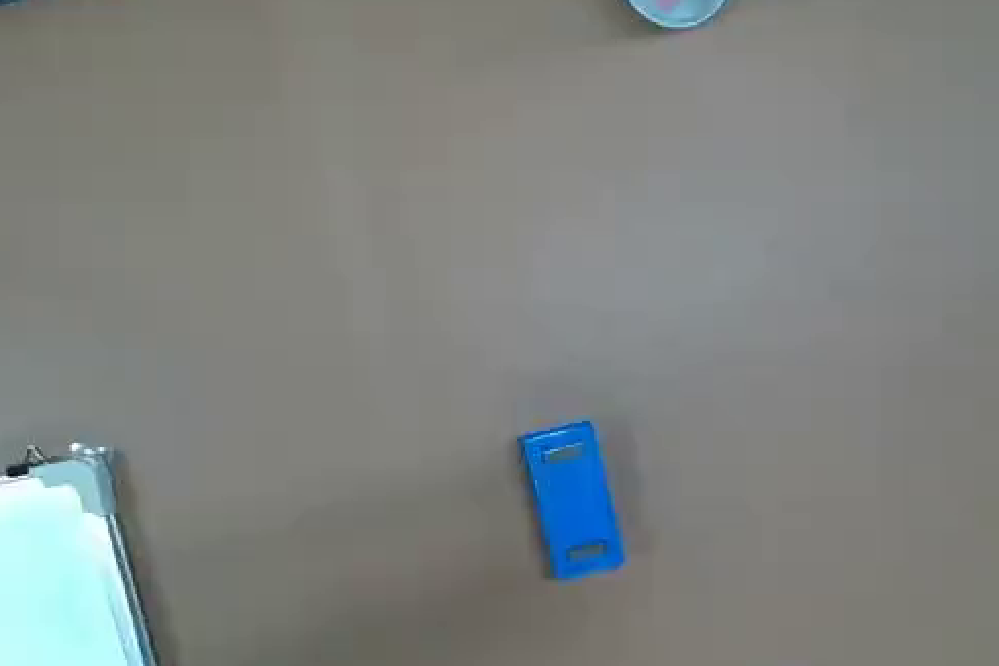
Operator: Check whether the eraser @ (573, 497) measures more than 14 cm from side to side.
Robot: No.
